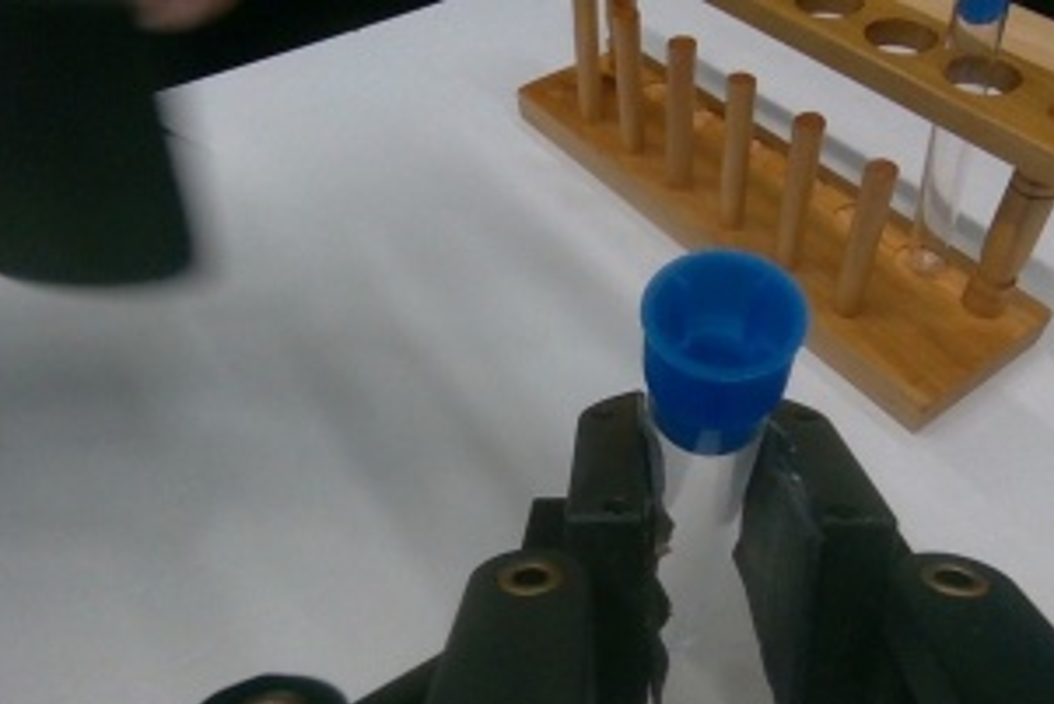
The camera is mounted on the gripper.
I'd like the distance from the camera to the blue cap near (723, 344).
roughly 69 millimetres
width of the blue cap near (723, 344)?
roughly 12 millimetres
